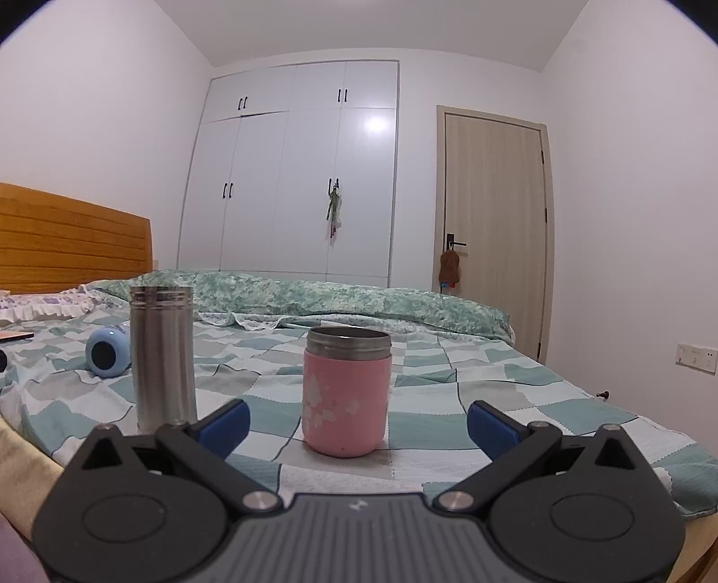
Find the depth of the pink jar. Use cm. Answer in JSON.
=> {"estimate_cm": 28}
Tell me the distance from the viewpoint to the tall steel flask. Use cm. Answer in JSON.
=> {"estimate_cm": 25}
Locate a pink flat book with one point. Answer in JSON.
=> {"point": null}
How far off is the surface at [189, 126] from whoever took this picture? Use cm. Answer in JSON.
=> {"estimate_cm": 226}
